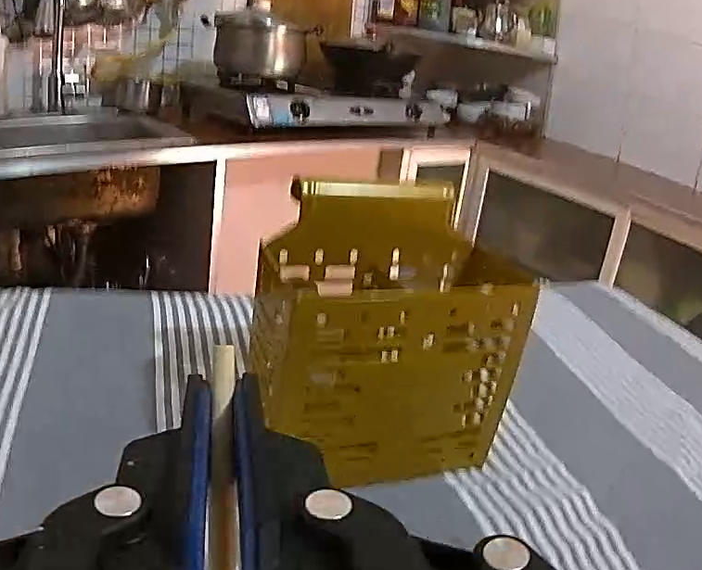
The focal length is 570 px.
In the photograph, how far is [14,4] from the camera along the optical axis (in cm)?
112.3

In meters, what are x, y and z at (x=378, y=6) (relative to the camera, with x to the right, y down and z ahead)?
(0.142, -1.014, 1.948)

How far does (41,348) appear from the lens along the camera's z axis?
37.9 centimetres

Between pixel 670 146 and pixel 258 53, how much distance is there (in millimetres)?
1440

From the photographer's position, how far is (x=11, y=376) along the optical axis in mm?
341

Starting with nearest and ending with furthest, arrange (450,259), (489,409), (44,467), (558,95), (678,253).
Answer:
(44,467) < (489,409) < (450,259) < (678,253) < (558,95)

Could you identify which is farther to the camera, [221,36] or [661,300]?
[661,300]

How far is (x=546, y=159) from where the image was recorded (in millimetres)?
1656

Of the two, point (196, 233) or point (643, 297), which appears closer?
point (196, 233)

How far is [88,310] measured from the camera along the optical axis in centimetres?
43.5

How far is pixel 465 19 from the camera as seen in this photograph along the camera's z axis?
1923 millimetres

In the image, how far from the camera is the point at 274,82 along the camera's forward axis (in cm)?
140.8

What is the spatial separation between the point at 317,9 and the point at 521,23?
75.7 cm

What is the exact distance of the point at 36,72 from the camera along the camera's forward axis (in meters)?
1.25

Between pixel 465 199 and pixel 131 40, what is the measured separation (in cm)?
110.4

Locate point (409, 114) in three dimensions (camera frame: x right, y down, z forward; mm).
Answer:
(178, -476, 1576)

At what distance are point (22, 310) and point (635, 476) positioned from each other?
1.604 ft

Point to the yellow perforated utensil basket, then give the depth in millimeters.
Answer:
[393, 362], 298 millimeters

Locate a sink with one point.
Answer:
(55, 135)
